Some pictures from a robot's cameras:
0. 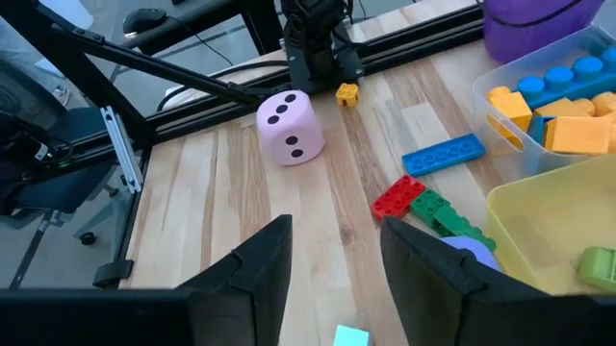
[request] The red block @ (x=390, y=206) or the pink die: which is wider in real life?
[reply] pink die
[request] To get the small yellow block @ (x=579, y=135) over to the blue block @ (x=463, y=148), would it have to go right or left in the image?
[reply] left
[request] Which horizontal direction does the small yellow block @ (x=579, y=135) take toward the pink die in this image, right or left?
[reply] left
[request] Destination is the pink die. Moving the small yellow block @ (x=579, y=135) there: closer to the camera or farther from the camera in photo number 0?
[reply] farther
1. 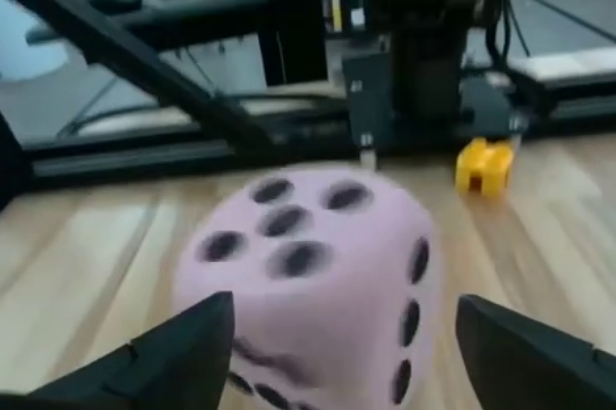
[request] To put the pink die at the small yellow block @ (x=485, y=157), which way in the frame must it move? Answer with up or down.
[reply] up
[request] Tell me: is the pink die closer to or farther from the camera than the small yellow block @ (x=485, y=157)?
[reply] closer
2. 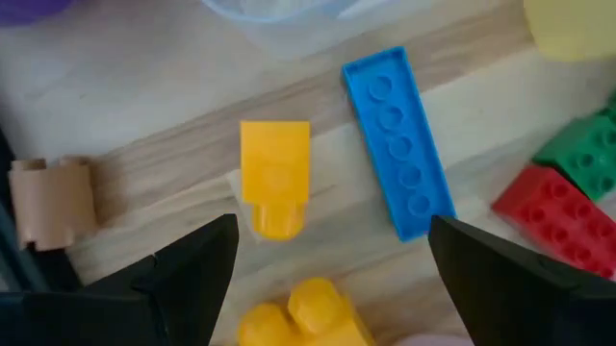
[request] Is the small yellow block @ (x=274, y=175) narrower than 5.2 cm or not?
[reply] yep
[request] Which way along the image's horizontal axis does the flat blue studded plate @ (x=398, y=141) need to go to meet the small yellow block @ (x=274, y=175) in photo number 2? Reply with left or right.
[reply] left
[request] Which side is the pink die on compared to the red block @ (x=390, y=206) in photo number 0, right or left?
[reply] left
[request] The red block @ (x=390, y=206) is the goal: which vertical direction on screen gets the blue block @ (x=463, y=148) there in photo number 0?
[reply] down
